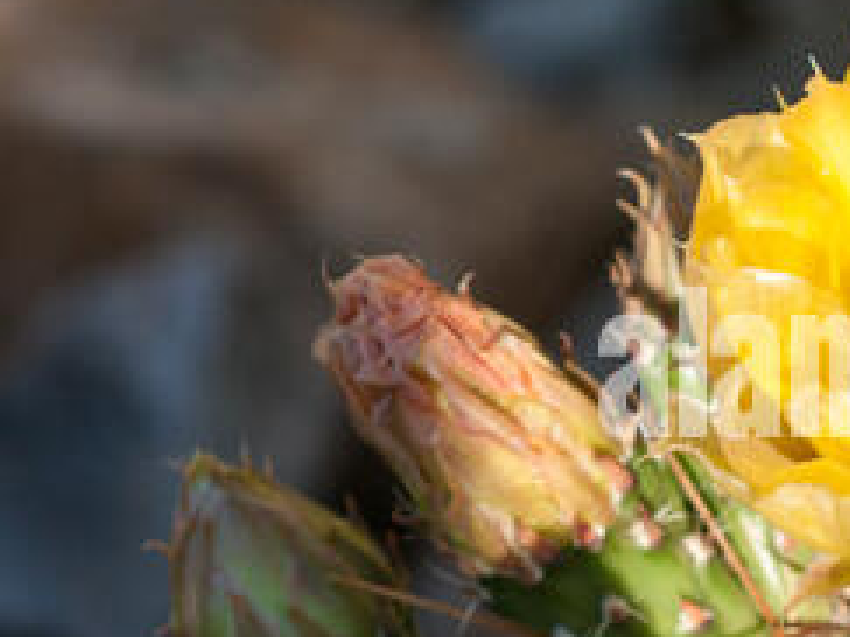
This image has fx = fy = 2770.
| the unopened flower bud located at (470, 418) major axis length (cm) | 4.1 |
| the unopened flower bud located at (470, 418) - width (cm) | 2.2 |
| the unopened flower bud located at (470, 418) range from camera (cm) | 31.4 |
